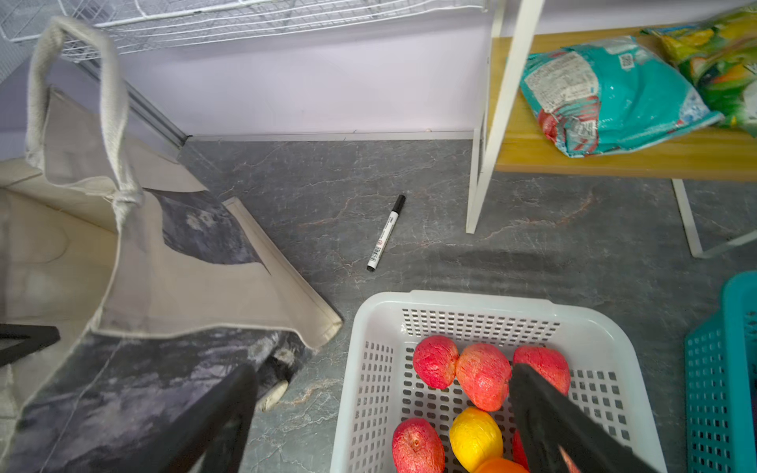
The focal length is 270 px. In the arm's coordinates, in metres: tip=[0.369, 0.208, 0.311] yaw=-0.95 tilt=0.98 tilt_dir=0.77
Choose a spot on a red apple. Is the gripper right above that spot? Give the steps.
Red apple: at (483, 377)
Going straight down, the gripper lands at: (425, 380)
Offset right in the image ≈ 0.062 m
Offset up in the image ≈ 0.002 m
Image right, in the arm's axes = (cos(yaw), sin(yaw)) = (cos(-0.95), sin(-0.95)) = (0.582, -0.813)
Image up, in the arm's axes = (-sin(yaw), cos(yaw)) = (0.813, 0.582)
Move = offset right * image right + offset up * image up = 0.062 * (0.582, -0.813) + 0.002 * (0.813, 0.582) = (0.038, -0.049) m
New position = tip + move = (0.369, 0.208) + (0.038, -0.049) = (0.407, 0.159) m
Length of the move = sqrt(0.038^2 + (-0.049)^2) = 0.062 m
Lined up (within 0.02 m)? 0.062 >= 0.02, so no
